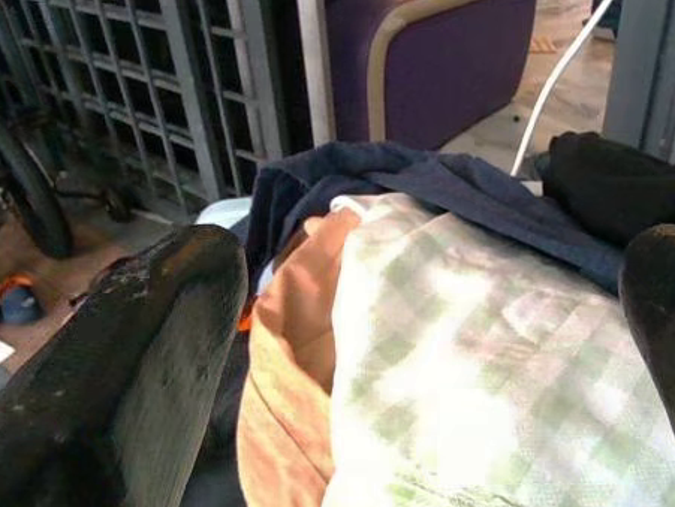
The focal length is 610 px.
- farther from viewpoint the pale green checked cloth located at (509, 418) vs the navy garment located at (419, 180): the navy garment
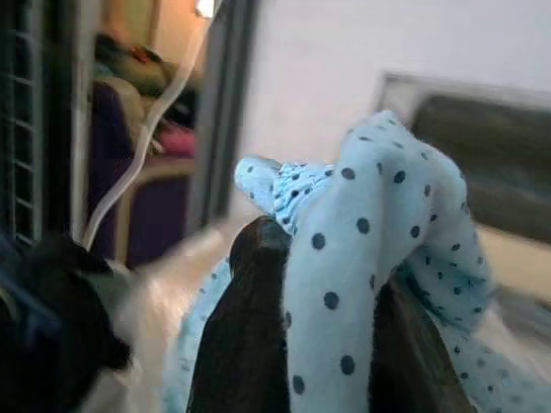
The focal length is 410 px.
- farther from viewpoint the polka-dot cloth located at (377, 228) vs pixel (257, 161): pixel (257, 161)
